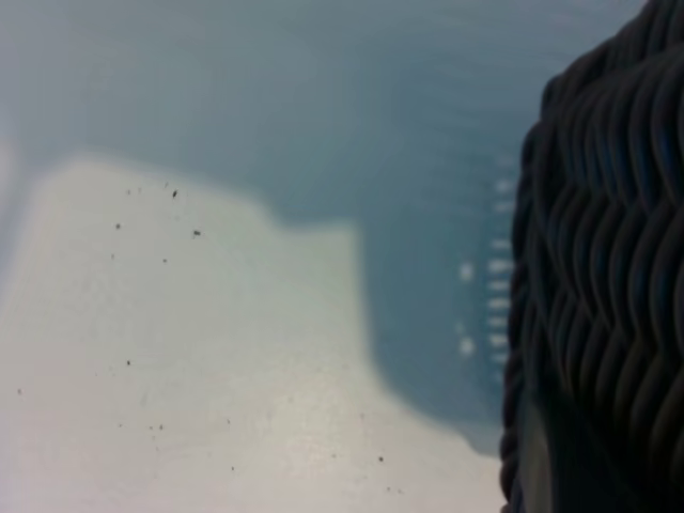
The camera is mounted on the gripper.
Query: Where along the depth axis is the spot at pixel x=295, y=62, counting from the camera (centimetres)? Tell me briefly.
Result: The depth of the spot at pixel x=295, y=62 is 16.5 cm.
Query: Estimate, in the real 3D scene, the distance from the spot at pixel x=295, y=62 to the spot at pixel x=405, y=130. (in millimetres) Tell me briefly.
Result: Straight-line distance, the spot at pixel x=295, y=62 to the spot at pixel x=405, y=130: 40 mm.
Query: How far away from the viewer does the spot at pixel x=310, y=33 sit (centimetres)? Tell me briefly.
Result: Looking through the camera, the spot at pixel x=310, y=33 is about 16.5 cm away.
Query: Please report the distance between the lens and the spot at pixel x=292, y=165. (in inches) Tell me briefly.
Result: The estimated depth of the spot at pixel x=292, y=165 from the camera is 6.7 in.
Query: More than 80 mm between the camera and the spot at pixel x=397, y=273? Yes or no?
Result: yes
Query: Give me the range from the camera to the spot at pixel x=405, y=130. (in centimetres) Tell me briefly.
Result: Relative to the camera, the spot at pixel x=405, y=130 sits at a depth of 17.5 cm.
